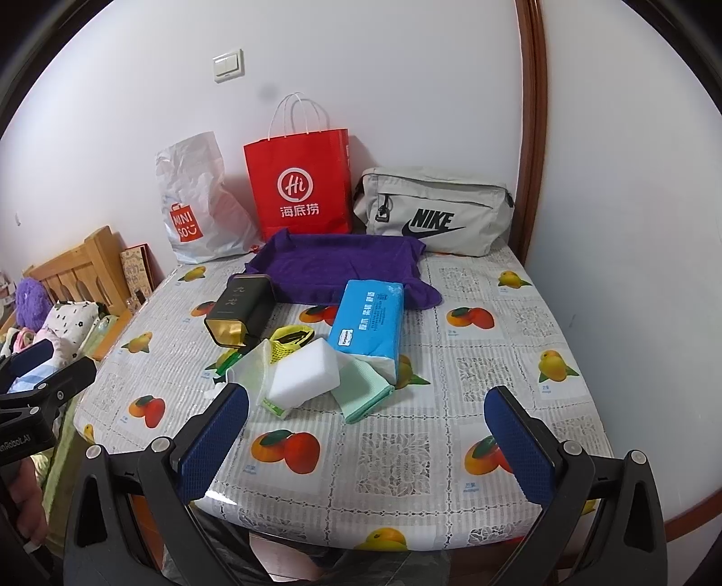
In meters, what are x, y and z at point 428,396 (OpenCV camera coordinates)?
(0.078, 0.113, 0.333)

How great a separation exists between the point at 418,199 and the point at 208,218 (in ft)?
1.575

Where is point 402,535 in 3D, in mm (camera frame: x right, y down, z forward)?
(35, 226, 204)

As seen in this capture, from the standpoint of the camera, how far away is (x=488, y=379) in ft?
1.129

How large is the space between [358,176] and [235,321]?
0.510 meters

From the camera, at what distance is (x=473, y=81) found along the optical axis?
1.643ft

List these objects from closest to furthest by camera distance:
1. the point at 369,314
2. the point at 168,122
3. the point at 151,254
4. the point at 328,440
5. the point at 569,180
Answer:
the point at 328,440
the point at 369,314
the point at 569,180
the point at 168,122
the point at 151,254

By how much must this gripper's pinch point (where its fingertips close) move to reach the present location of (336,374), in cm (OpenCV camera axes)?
(-3.2, 3.2, 14.5)

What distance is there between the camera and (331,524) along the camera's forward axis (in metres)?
0.214

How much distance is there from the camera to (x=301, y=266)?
1.913 feet

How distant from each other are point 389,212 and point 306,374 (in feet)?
1.442

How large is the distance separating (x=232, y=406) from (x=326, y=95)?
0.727 m

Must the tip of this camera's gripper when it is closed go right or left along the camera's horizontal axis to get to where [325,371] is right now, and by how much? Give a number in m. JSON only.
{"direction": "left", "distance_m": 0.042}

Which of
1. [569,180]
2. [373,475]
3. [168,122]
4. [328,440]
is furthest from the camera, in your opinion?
[168,122]

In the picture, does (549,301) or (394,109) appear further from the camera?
(549,301)

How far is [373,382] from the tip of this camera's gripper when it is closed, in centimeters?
19.2

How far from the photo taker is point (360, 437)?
0.971ft

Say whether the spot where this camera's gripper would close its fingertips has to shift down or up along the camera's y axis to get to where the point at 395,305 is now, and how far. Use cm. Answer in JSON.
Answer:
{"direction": "up", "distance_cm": 3.8}

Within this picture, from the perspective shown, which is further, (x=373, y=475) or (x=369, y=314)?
(x=369, y=314)

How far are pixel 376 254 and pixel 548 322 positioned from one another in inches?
15.00

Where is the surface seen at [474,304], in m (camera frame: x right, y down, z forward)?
(0.191, -0.003, 0.468)

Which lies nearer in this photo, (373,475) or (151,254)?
(373,475)

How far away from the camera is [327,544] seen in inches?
7.91

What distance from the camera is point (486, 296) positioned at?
490 millimetres

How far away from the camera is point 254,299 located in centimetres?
41.0

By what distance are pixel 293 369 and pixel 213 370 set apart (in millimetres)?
186

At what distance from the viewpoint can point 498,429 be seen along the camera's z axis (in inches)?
3.65
